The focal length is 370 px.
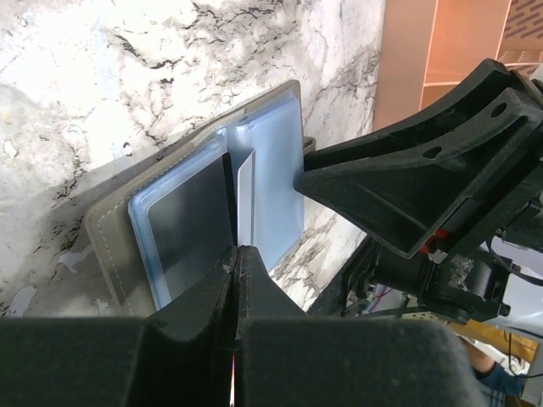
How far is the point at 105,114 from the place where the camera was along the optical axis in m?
0.126

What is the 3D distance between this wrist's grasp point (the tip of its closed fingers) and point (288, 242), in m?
0.098

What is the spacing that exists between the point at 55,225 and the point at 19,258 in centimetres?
1.5

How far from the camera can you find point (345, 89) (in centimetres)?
29.6

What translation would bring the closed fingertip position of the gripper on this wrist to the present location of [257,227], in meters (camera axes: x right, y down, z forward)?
(0.005, -0.007, 0.059)

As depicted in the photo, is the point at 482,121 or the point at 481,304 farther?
the point at 481,304

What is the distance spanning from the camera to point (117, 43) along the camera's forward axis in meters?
0.124

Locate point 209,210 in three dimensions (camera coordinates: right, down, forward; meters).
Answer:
(-0.028, 0.003, 0.164)

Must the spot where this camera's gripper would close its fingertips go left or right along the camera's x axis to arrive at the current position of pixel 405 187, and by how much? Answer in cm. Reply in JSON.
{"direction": "right", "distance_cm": 8.6}

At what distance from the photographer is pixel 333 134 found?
0.295 meters

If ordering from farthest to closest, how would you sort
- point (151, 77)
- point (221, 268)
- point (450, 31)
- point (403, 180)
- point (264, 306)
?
point (450, 31), point (403, 180), point (151, 77), point (221, 268), point (264, 306)

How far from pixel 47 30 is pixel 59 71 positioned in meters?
0.011

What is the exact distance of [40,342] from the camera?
1.23 inches

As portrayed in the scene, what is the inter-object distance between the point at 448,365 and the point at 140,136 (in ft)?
0.438

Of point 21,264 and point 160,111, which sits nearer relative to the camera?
point 21,264

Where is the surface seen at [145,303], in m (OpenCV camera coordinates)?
(-0.049, 0.039, 0.141)

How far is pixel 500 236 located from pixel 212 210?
0.159 m

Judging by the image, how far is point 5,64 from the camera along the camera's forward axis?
3.84 inches

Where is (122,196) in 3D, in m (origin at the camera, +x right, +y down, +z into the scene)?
(-0.051, -0.002, 0.124)

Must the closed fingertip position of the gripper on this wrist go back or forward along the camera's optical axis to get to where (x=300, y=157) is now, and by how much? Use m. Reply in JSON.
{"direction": "forward", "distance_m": 0.084}

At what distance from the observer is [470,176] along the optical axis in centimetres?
18.3

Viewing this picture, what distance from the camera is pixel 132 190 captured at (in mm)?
127

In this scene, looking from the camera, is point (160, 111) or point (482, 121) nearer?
point (160, 111)

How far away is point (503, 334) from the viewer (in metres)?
0.773

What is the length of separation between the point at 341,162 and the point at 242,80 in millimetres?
84

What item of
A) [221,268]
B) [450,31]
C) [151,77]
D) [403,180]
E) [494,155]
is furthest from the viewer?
[450,31]
